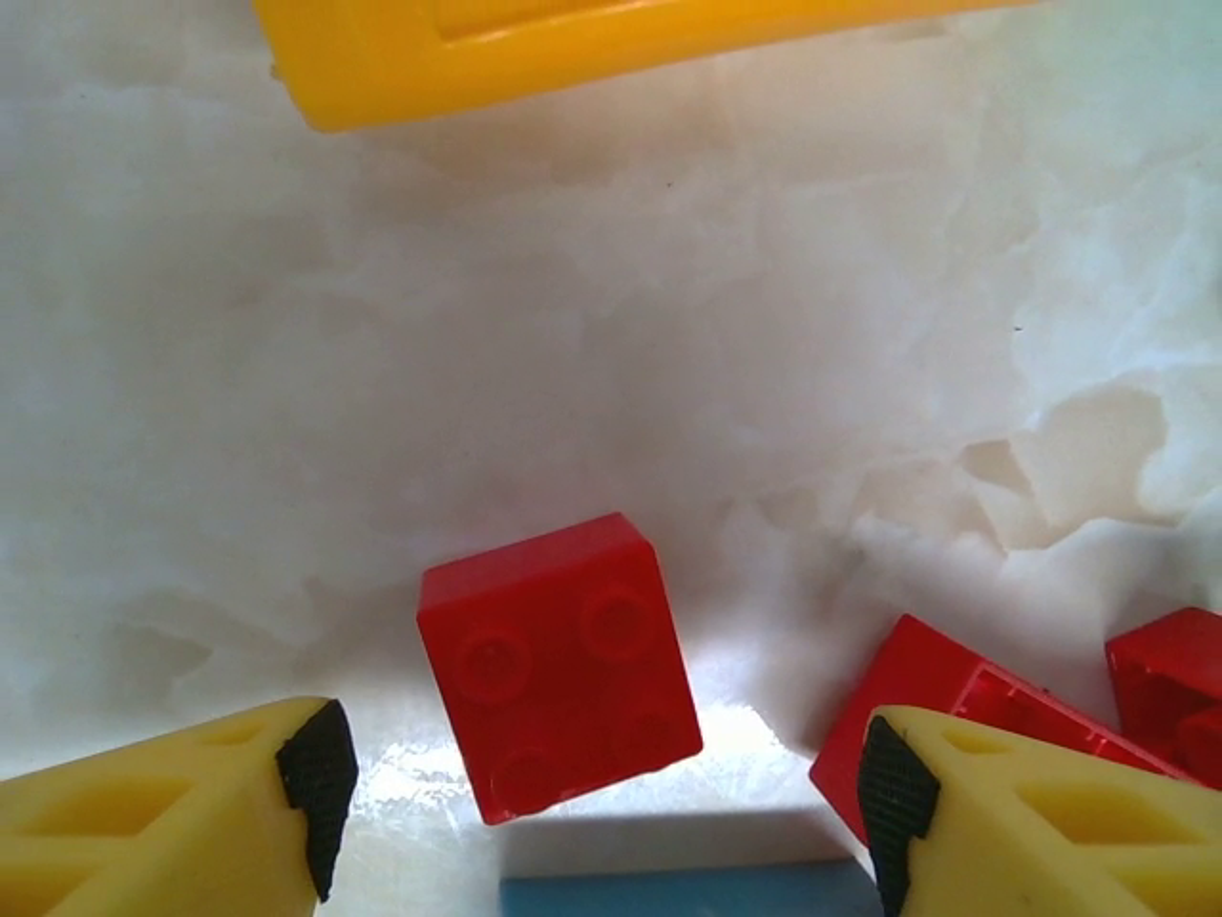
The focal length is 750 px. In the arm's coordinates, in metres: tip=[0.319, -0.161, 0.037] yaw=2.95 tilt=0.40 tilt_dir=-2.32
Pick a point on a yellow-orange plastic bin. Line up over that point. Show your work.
Yellow-orange plastic bin: at (573, 48)
Spot straight below the gripper: (598, 725)
Error right in the picture ≈ -0.006 m
Error up in the picture ≈ 0.076 m
Picture right, in the arm's axes = (cos(yaw), sin(yaw)) = (cos(2.95), sin(2.95)) = (-0.982, 0.190)
Picture up, in the arm's axes = (-sin(yaw), cos(yaw)) = (-0.190, -0.982)
Move = error right × picture right + error up × picture up = -0.006 × (-0.982, 0.190) + 0.076 × (-0.190, -0.982) = (-0.009, -0.076) m
Goal = tip + move = (0.319, -0.161) + (-0.009, -0.076) = (0.310, -0.237) m
Distance to move = √((-0.009)² + (-0.076)²) = 0.077 m
Lined up before the move (within 0.02 m)? 0.077 ≥ 0.02, so no
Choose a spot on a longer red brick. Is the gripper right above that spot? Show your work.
Longer red brick: at (909, 673)
Spot straight below the gripper: (598, 725)
Error right in the picture ≈ 0.051 m
Error up in the picture ≈ 0.000 m
Picture right, in the arm's axes = (cos(yaw), sin(yaw)) = (cos(2.95), sin(2.95)) = (-0.982, 0.190)
Picture up, in the arm's axes = (-sin(yaw), cos(yaw)) = (-0.190, -0.982)
Move = error right × picture right + error up × picture up = 0.051 × (-0.982, 0.190) + 0.000 × (-0.190, -0.982) = (-0.050, 0.010) m
Goal = tip + move = (0.319, -0.161) + (-0.050, 0.010) = (0.269, -0.151) m
Distance to move = √((-0.050)² + 0.010²) = 0.051 m
Lined up (within 0.02 m)? 0.051 ≥ 0.02, so no
